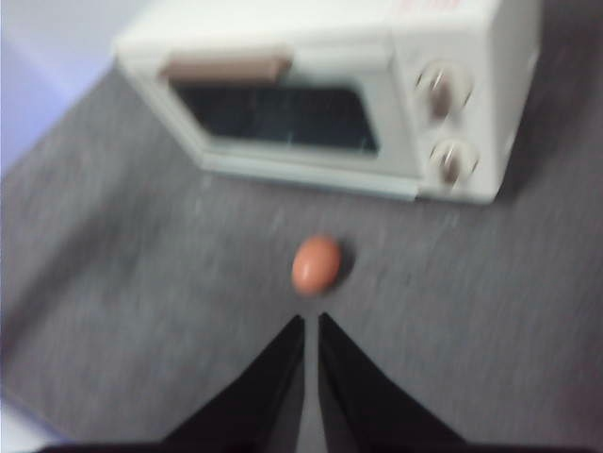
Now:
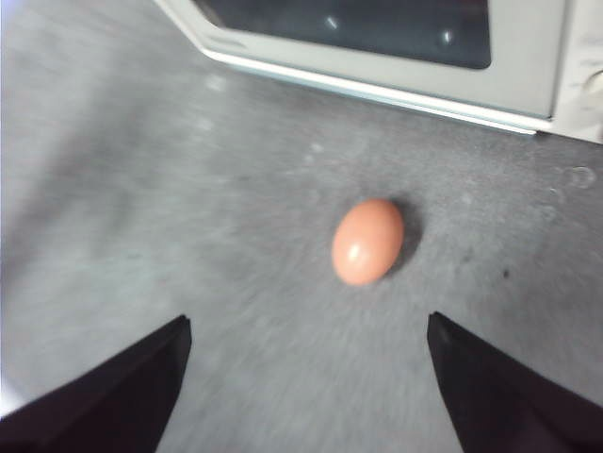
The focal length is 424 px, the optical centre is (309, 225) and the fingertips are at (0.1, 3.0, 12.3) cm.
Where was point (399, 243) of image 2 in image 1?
[338, 267]
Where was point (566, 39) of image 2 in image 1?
[412, 130]
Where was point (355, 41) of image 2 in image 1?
[305, 145]
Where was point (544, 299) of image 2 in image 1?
[432, 292]
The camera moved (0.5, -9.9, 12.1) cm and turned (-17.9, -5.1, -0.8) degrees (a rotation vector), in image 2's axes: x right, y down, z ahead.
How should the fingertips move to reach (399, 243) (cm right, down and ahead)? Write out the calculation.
In image 1: (338, 267)
Lens distortion: small
With the camera's turn undone = (338, 267) rotated by (17.9, 5.1, 0.8) degrees = (378, 133)
Parallax in y = 133 - 243 = -110 px
Pixels from centre = 133 - 225 = -92 px
Depth = (focal length * move down - pixels from centre * move ahead) / parallax = (424 * (-9.9) - (-92) * 12.1) / (-110) = (-4197.6 - (-1113.2)) / (-110) = -3084.4 / (-110) = 28.0 cm
Right of the camera = (x - centre x) * depth / focal length = (399 - 309) * 28.0 / 424 = 5.9 cm
Down from the camera = (y - centre y) * depth / focal length = (243 - 225) * 28.0 / 424 = 1.2 cm
Offset = (right, down, depth) - fingertips = (5.9, 1.2, 28.0) - (0.1, 3.0, 12.3) = (5.8, -1.8, 15.7) cm
Between the fingers? no
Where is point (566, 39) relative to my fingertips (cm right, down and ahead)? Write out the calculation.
In image 1: (412, 130)
Lens distortion: small
With the camera's turn undone = (412, 130) rotated by (17.9, 5.1, 0.8) degrees = (473, -28)
Parallax in x = 473 - 566 = -93 px
Pixels from centre = 473 - 309 = 164 px
Depth = (focal length * move right - pixels from centre * move ahead) / parallax = (424 * 0.5 - 164 * 12.1) / (-93) = (212 - 1984.4) / (-93) = -1772.4 / (-93) = 19.1 cm
Right of the camera = (x - centre x) * depth / focal length = (566 - 309) * 19.1 / 424 = 11.6 cm
Down from the camera = (y - centre y) * depth / focal length = (39 - 225) * 19.1 / 424 = -8.4 cm
Offset = (right, down, depth) - fingertips = (11.6, -8.4, 19.1) - (0.1, 3.0, 12.3) = (11.5, -11.4, 6.8) cm
Between the fingers? no
